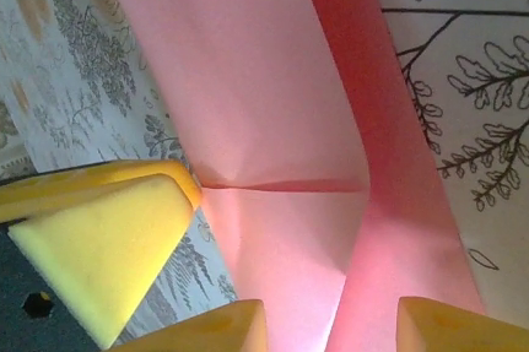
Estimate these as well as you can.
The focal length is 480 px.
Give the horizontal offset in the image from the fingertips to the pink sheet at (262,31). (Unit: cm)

1.4 cm left.

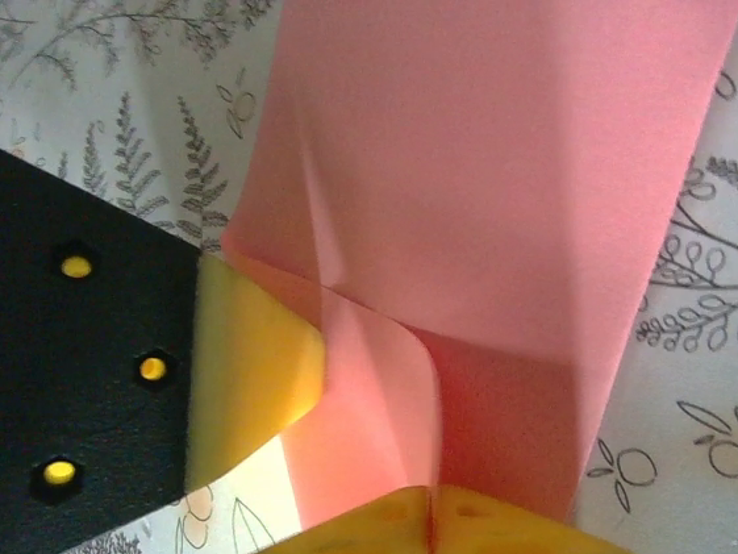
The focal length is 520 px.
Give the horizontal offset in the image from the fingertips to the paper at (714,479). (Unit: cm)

4.1 cm right.

